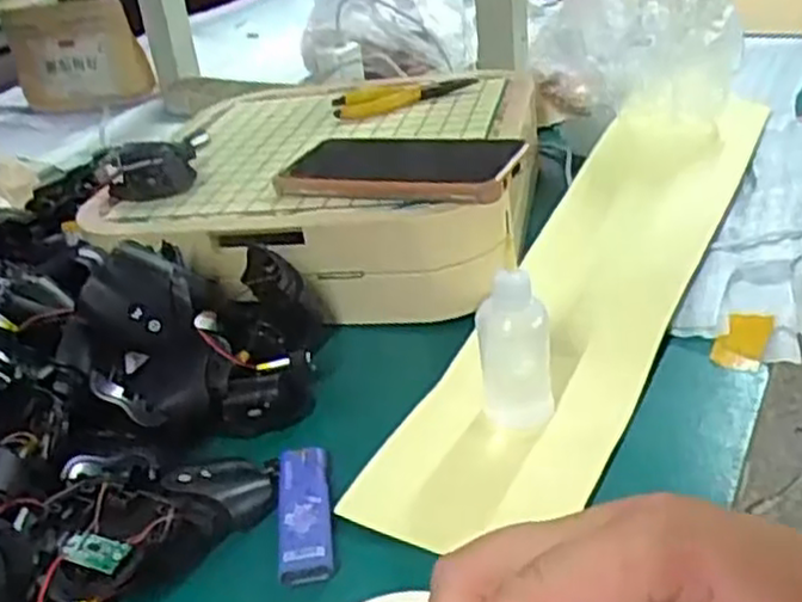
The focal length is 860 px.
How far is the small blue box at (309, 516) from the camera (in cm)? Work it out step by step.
Edges: (304, 447), (306, 584)
Real span ≈ 6.5 cm
Span in pixels = √((306 - 304)² + (584 - 447)²) = 137 px
Depth = focal length · real span / span in pixels = 860 · 6.5 / 137 = 40.8 cm
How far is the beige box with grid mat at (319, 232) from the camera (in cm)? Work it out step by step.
Edges: (75, 218), (535, 181)
Real span ≈ 35.6 cm
Span in pixels = √((535 - 75)² + (218 - 181)²) = 461 px
Depth = focal length · real span / span in pixels = 860 · 35.6 / 461 = 66.4 cm
